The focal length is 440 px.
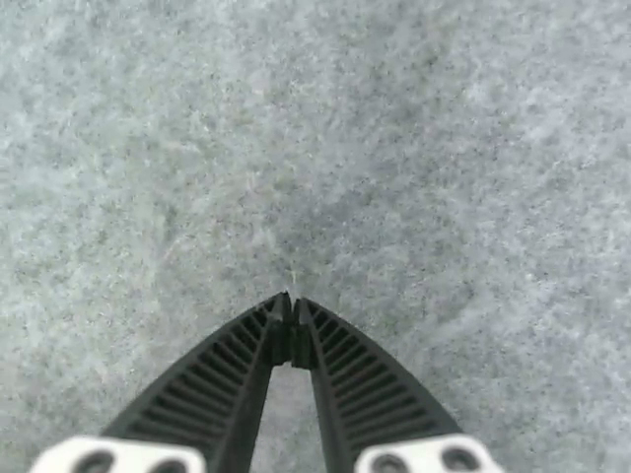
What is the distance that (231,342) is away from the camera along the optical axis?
10.8 centimetres

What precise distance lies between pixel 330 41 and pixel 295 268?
0.293 feet

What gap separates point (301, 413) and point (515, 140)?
0.119m

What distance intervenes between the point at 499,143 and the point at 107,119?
155 mm

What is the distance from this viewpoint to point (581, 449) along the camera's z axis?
0.443ft

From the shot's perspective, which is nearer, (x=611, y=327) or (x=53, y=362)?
(x=611, y=327)

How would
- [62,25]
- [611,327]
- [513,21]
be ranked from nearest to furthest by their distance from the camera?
1. [611,327]
2. [513,21]
3. [62,25]

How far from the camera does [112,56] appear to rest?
19.1cm

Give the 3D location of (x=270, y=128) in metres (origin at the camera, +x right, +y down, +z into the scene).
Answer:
(-0.021, -0.042, 0.171)

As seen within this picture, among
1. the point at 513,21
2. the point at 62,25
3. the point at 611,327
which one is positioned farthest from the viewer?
the point at 62,25

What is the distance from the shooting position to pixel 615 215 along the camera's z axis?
14.5 cm

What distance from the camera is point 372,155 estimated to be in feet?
0.534

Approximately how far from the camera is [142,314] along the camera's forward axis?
0.552 feet

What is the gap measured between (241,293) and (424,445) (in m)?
0.100

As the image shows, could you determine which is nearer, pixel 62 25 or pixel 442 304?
pixel 442 304

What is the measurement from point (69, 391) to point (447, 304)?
5.64 inches

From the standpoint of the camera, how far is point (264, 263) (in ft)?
0.534

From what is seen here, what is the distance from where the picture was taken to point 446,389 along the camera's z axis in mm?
145

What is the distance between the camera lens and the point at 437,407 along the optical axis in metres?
0.087

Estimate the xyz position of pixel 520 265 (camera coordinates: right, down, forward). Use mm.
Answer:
(65, 10, 147)

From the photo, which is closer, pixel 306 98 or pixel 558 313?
pixel 558 313

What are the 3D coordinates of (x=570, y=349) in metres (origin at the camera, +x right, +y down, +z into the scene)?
(0.077, 0.035, 0.140)

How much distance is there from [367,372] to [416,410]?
0.014 m
